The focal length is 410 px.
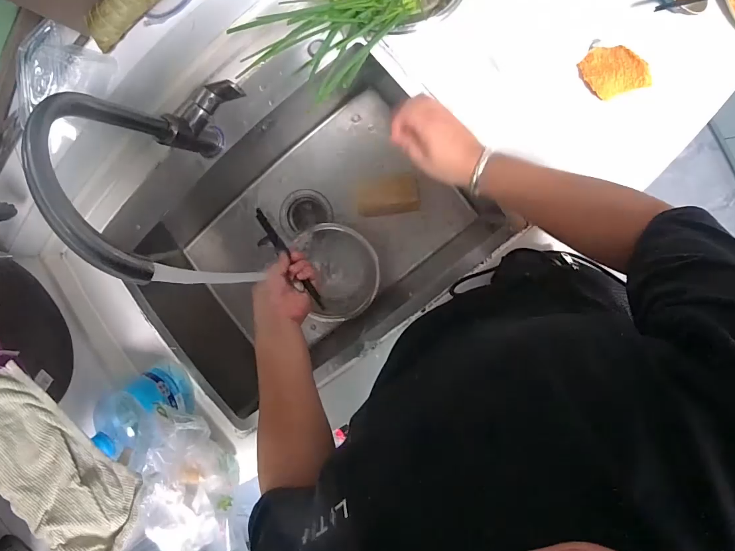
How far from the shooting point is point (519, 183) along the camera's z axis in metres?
0.422

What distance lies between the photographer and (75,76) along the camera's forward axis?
44.7 centimetres

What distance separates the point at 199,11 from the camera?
43.7 cm

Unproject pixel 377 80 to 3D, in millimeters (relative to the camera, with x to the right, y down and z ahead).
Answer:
(18, -376, 725)

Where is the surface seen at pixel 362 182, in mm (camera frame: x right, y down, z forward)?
(-9, -181, 781)

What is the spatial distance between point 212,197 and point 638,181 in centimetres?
80.8

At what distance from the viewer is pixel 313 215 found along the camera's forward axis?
857 mm

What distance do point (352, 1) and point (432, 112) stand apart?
0.609 ft

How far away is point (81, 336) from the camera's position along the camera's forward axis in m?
0.612

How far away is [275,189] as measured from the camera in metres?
0.800

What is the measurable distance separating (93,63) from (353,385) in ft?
2.095

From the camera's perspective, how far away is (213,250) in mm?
847

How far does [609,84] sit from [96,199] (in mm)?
877

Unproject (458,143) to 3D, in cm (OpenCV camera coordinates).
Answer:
(10.7, -15.3, 45.4)

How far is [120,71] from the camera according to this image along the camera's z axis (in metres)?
0.443

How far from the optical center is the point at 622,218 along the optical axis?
1.100 feet

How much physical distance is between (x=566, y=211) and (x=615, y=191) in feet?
0.193
